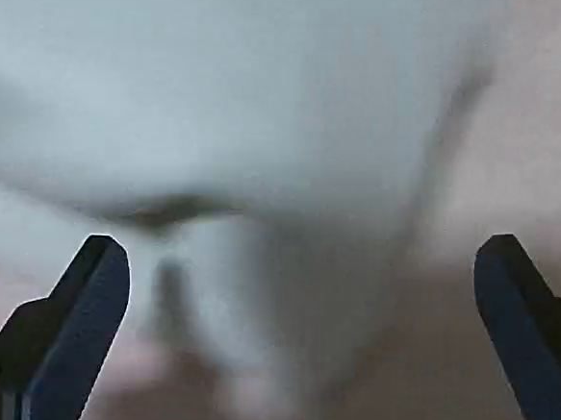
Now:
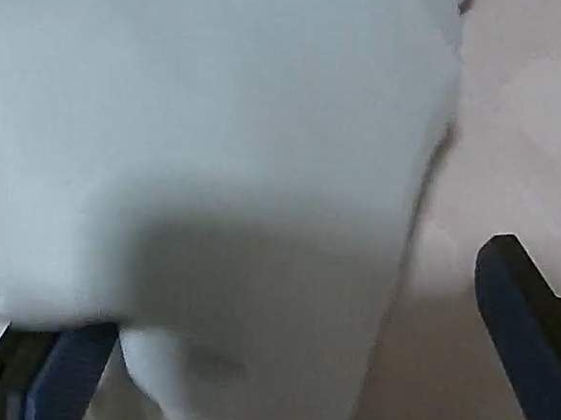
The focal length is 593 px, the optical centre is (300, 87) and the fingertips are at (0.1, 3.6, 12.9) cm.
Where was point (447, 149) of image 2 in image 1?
[476, 100]
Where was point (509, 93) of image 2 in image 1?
[537, 50]
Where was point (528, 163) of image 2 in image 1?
[549, 118]
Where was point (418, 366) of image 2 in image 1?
[429, 299]
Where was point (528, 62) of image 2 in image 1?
[557, 24]
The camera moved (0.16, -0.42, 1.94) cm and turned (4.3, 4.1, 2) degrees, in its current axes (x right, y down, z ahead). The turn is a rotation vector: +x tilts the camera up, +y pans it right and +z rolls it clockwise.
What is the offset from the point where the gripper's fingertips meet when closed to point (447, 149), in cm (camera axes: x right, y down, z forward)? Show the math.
Same point in image 1: (476, 100)
Lens distortion: too large to triangulate
Estimated depth: about 19.2 cm
Right of the camera = (x - centre x) * depth / focal length = (447 - 300) * 19.2 / 593 = 4.8 cm
Down from the camera = (y - centre y) * depth / focal length = (149 - 87) * 19.2 / 593 = 2.0 cm
From the fingertips = (right, down, depth) - fingertips = (4.8, 2.0, 19.2) - (0.1, 3.6, 12.9) = (4.7, -1.6, 6.3) cm
Is that point where the fingertips would close? no
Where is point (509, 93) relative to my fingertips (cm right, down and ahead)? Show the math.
Same point in image 1: (537, 50)
Lens distortion: too large to triangulate
Estimated depth: about 21.4 cm
Right of the camera: about 7.9 cm
Down from the camera: about 0.2 cm
From the fingertips = (right, down, depth) - fingertips = (7.9, 0.2, 21.4) - (0.1, 3.6, 12.9) = (7.8, -3.4, 8.5) cm
Is that point where the fingertips would close? no
